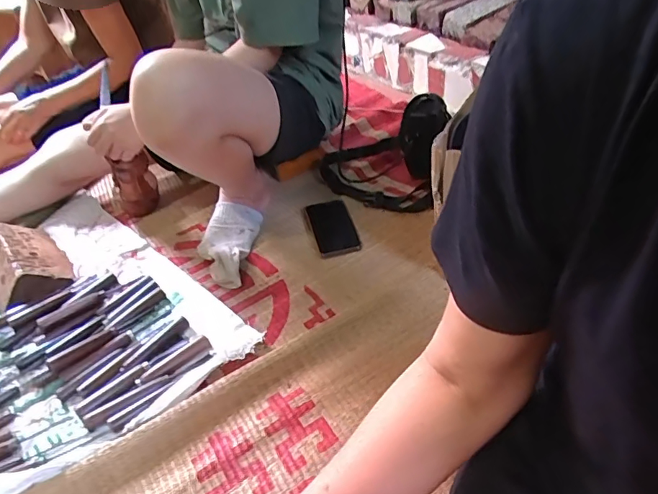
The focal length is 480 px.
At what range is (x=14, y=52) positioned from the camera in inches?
49.99

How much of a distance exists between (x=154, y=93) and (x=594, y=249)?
0.495m

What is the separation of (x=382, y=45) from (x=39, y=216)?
3.022 feet

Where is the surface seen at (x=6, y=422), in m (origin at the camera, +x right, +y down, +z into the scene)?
(-0.439, 0.238, 0.632)

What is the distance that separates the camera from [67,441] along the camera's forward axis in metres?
0.605

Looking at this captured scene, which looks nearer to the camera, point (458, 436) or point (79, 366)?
point (458, 436)

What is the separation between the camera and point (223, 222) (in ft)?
2.883

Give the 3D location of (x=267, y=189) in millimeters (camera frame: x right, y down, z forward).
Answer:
(-126, -117, 978)

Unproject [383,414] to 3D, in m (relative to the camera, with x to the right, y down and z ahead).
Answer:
(0.042, 0.131, 0.375)

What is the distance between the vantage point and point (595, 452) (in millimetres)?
269

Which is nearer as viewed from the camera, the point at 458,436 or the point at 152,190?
the point at 458,436

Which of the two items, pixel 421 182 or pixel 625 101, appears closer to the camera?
pixel 625 101

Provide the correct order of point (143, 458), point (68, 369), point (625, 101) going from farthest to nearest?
point (68, 369) → point (143, 458) → point (625, 101)

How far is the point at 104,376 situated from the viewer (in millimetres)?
676

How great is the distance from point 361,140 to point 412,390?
842 mm

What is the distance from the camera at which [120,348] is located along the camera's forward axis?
714mm

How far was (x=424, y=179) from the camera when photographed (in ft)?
3.096

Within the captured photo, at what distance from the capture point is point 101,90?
1.144 metres

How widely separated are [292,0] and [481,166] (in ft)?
2.111

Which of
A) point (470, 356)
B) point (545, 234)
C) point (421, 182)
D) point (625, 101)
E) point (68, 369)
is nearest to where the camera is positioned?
point (625, 101)

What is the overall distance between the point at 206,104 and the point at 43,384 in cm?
45.8

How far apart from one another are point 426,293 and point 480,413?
37.4cm

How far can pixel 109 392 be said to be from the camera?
2.124 ft
